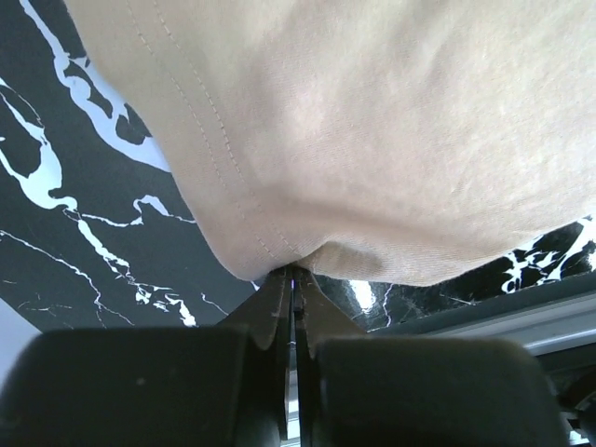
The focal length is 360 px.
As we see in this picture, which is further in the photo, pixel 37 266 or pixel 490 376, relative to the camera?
pixel 37 266

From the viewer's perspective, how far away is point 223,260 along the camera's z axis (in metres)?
0.14

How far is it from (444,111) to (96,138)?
0.374 feet

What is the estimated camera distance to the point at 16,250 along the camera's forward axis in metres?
0.14

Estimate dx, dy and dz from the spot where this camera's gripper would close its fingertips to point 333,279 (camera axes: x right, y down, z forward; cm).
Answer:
(1.7, 0.4, 1.0)

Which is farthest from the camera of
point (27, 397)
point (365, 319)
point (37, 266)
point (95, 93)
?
point (37, 266)

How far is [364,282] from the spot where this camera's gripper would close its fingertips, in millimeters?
32

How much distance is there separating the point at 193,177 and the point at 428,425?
112mm

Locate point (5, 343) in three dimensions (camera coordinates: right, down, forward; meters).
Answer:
(-0.027, 0.011, 0.033)

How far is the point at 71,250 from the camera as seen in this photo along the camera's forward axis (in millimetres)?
144

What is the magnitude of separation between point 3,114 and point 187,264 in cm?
7.9

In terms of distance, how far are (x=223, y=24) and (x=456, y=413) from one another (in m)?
0.11

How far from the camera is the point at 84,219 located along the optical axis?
13.6cm

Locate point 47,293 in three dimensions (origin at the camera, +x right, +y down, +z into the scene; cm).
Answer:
(-11.0, 2.9, 15.7)

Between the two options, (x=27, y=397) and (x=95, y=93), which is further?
(x=95, y=93)

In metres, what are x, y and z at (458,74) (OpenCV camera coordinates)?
(0.049, -0.047, 0.111)

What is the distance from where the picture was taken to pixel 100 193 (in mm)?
130

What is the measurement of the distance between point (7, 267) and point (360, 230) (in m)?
0.14

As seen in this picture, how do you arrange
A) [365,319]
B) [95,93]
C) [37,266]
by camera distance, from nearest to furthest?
[365,319], [95,93], [37,266]

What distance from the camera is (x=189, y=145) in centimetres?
12.1

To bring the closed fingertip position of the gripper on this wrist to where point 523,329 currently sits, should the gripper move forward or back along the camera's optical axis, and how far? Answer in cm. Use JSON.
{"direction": "forward", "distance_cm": 4.2}

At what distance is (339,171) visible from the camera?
127 mm

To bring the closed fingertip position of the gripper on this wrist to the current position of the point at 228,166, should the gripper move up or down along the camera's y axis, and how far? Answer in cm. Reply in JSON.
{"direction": "up", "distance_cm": 4.0}

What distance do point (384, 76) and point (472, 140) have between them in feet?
0.12

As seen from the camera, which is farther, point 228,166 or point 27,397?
point 228,166

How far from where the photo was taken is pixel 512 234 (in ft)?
0.46

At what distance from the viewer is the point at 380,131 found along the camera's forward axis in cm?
12.0
